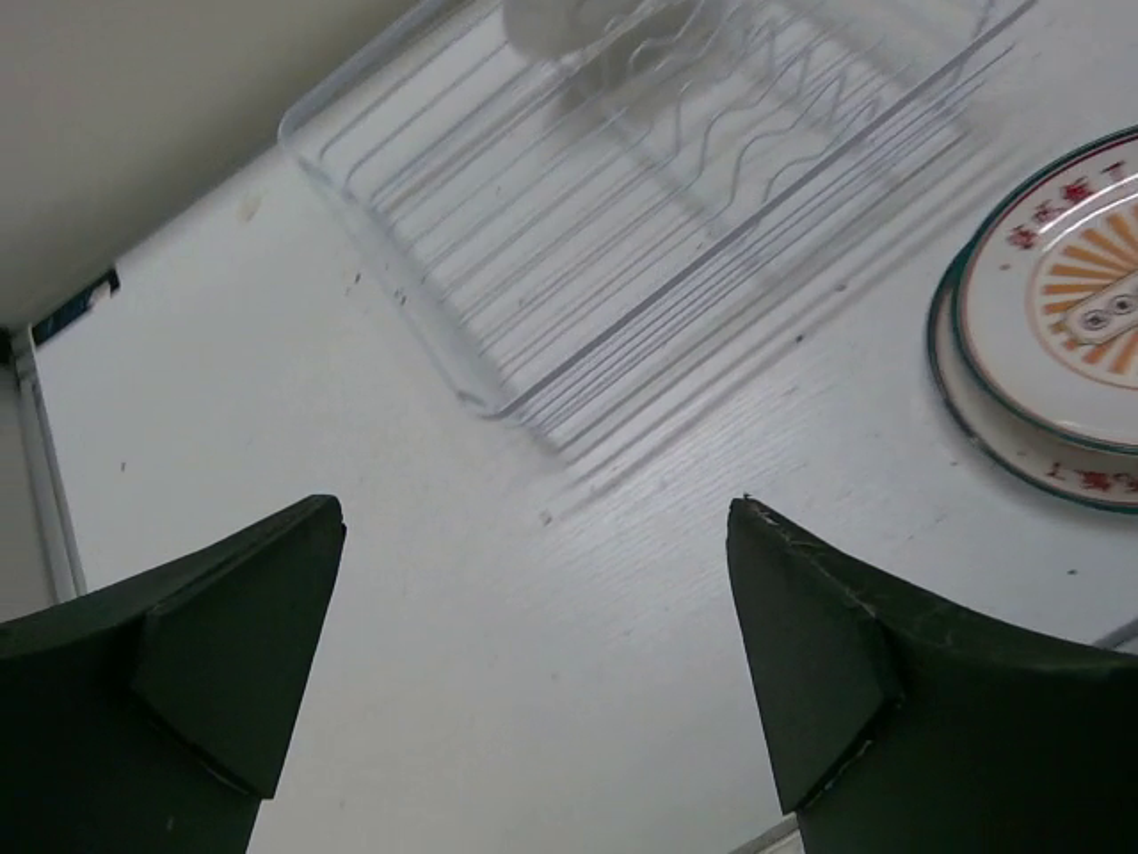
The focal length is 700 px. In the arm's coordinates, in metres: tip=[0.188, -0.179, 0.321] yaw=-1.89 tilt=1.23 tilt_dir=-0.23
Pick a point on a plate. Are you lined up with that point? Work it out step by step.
Plate: at (1044, 315)
Going straight down, the gripper lands at: (672, 622)
Error right in the image: about 0.234 m
Error up in the image: about 0.173 m
Image right, in the arm's axes = (cos(yaw), sin(yaw)) = (cos(-1.89), sin(-1.89)) = (-0.314, -0.949)
Image up, in the arm's axes = (-sin(yaw), cos(yaw)) = (0.949, -0.314)
Move = error right * image right + error up * image up = 0.234 * (-0.314, -0.949) + 0.173 * (0.949, -0.314) = (0.091, -0.276) m
Target = tip + move = (0.188, -0.179) + (0.091, -0.276) = (0.279, -0.455) m
Distance to move = sqrt(0.091^2 + (-0.276)^2) = 0.291 m
Lined up (within 0.02 m)? 0.291 >= 0.02, so no
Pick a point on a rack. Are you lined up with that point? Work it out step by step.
Rack: at (559, 217)
Going straight down, the gripper lands at: (672, 622)
Error right in the image: about -0.073 m
Error up in the image: about 0.311 m
Image right, in the arm's axes = (cos(yaw), sin(yaw)) = (cos(-1.89), sin(-1.89)) = (-0.314, -0.949)
Image up, in the arm's axes = (-sin(yaw), cos(yaw)) = (0.949, -0.314)
Move = error right * image right + error up * image up = -0.073 * (-0.314, -0.949) + 0.311 * (0.949, -0.314) = (0.318, -0.028) m
Target = tip + move = (0.188, -0.179) + (0.318, -0.028) = (0.506, -0.207) m
Distance to move = sqrt(0.318^2 + (-0.028)^2) = 0.319 m
Lined up (within 0.02 m)? 0.319 >= 0.02, so no
